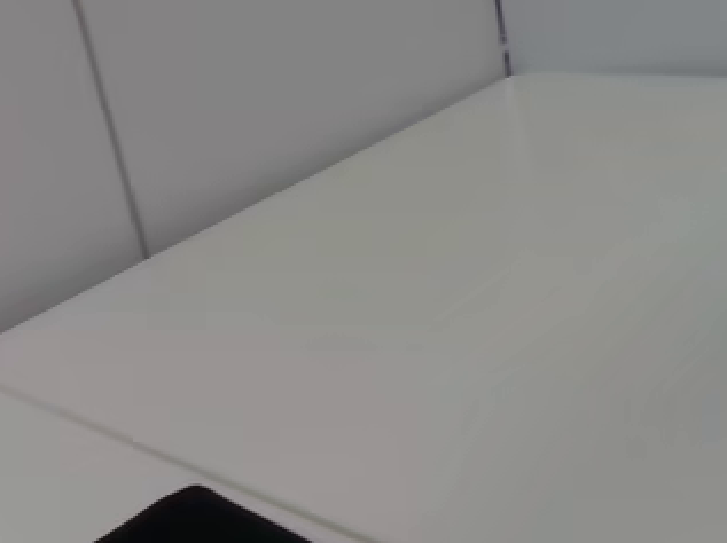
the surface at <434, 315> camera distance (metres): 0.783
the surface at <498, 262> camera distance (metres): 0.833
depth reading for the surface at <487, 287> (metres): 0.801
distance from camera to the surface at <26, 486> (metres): 0.695
